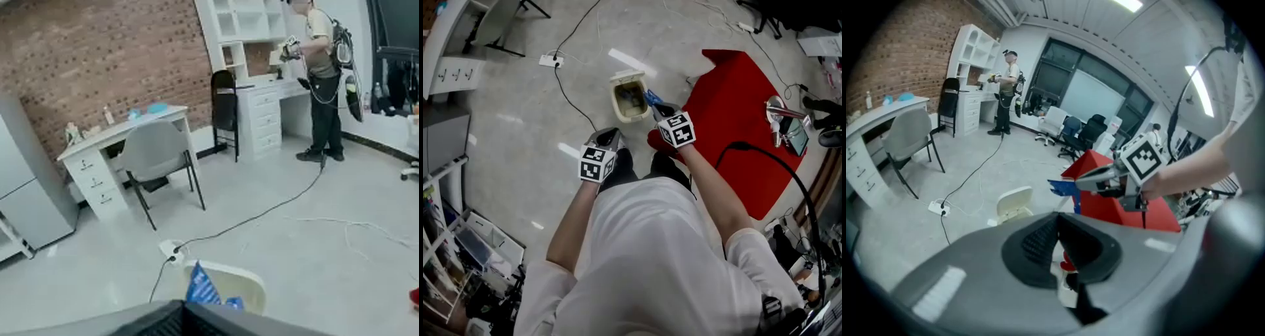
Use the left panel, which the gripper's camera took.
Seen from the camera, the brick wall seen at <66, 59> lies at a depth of 5.0 feet.
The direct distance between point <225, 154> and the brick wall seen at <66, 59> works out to 6.7 feet.
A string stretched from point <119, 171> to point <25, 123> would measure 3.7 feet.
